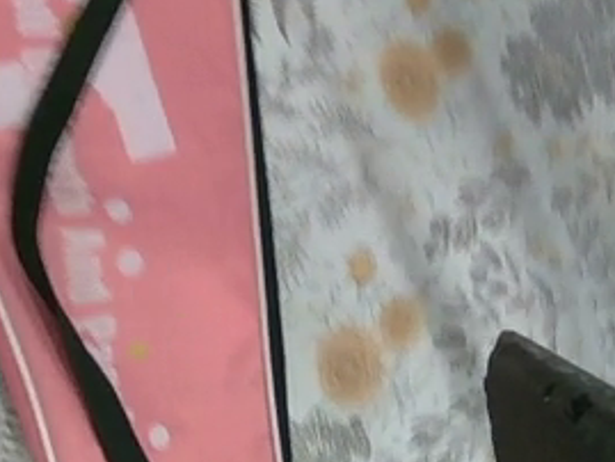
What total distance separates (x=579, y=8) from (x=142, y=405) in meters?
0.419

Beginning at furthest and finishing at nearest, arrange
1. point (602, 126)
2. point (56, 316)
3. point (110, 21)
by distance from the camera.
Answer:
point (602, 126) > point (110, 21) > point (56, 316)

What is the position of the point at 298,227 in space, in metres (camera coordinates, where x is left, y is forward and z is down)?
(0.005, 0.461, -0.002)

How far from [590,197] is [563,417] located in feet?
1.659

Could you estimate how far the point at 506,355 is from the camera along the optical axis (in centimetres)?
14.0

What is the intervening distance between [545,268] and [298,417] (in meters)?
0.203

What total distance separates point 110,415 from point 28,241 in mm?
80

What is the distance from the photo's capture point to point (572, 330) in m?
0.562

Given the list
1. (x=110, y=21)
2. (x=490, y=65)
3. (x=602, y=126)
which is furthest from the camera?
(x=602, y=126)

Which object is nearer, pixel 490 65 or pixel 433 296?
pixel 433 296

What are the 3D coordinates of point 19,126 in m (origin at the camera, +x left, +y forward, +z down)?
(0.123, 0.373, -0.044)

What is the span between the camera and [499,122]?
55.8 cm

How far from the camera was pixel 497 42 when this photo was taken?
1.869ft

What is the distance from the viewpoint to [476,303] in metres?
0.521

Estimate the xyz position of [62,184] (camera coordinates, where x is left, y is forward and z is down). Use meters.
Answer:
(0.106, 0.380, -0.020)

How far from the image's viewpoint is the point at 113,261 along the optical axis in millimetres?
383

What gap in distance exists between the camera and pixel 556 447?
116 mm

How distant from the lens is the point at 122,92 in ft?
1.327

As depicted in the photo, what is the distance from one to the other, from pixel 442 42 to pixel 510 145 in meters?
0.077

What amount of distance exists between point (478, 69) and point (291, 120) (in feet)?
0.484

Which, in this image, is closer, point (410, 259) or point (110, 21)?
point (110, 21)

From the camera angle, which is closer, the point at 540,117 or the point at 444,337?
the point at 444,337

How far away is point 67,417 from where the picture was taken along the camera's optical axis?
35.6 centimetres
